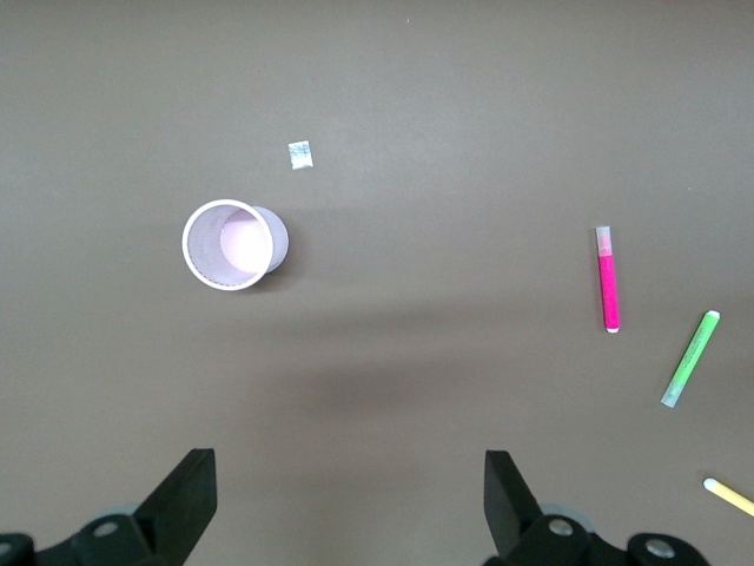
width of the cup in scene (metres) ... 0.107
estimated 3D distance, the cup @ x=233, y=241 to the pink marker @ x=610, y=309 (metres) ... 0.467
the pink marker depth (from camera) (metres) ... 0.558
